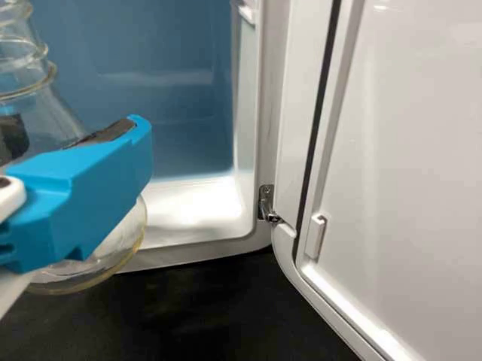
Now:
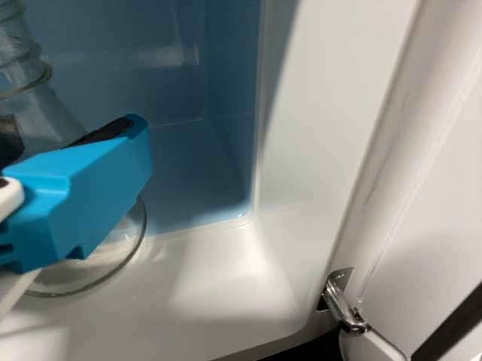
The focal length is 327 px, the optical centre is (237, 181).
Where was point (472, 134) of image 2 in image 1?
[286, 95]
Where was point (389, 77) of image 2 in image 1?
[257, 74]
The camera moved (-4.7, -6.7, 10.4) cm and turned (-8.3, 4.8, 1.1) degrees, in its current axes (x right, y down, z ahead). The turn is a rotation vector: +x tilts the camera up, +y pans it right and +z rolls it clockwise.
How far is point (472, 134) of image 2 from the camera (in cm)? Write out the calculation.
Match in image 1: (286, 95)
Lens distortion: small
With the camera's turn undone = (286, 95) rotated by (8.3, -4.8, -1.1) degrees = (258, 42)
Parallax in x = 258 - 472 = -214 px
Pixels from centre = 258 - 237 = 21 px
Depth = (focal length * move right - pixels from centre * move ahead) / parallax = (327 * (-4.7) - 21 * 10.4) / (-214) = (-1536.9 - 218.4) / (-214) = -1755.3 / (-214) = 8.2 cm
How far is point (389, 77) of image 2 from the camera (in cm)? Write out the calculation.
Match in image 1: (257, 74)
Lens distortion: small
With the camera's turn undone = (257, 74) rotated by (8.3, -4.8, -1.1) degrees = (227, 19)
Parallax in x = 227 - 389 = -162 px
Pixels from centre = 227 - 237 = -10 px
Depth = (focal length * move right - pixels from centre * move ahead) / parallax = (327 * (-4.7) - (-10) * 10.4) / (-162) = (-1536.9 - (-104)) / (-162) = -1432.9 / (-162) = 8.8 cm
